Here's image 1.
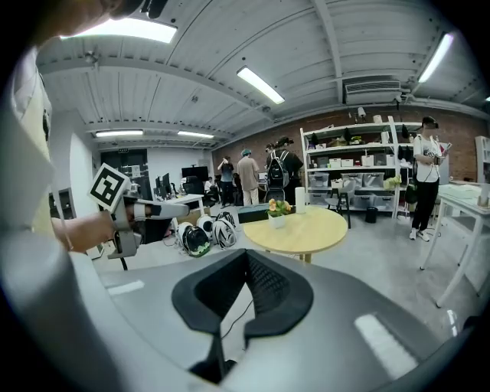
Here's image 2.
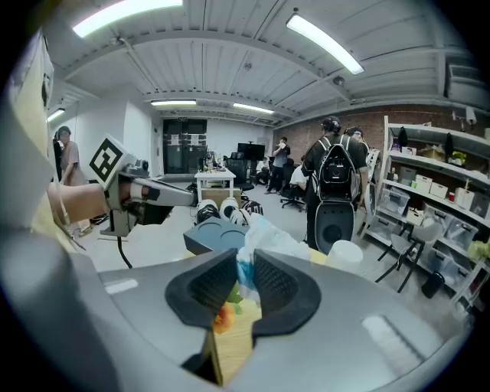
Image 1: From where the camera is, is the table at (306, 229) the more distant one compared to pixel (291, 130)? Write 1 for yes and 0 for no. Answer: 0
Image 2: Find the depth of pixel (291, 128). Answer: Looks like 3.87 m.
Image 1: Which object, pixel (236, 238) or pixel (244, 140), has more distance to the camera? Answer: Pixel (244, 140), it's more distant.
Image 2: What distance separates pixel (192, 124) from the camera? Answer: 4.12 m from the camera.
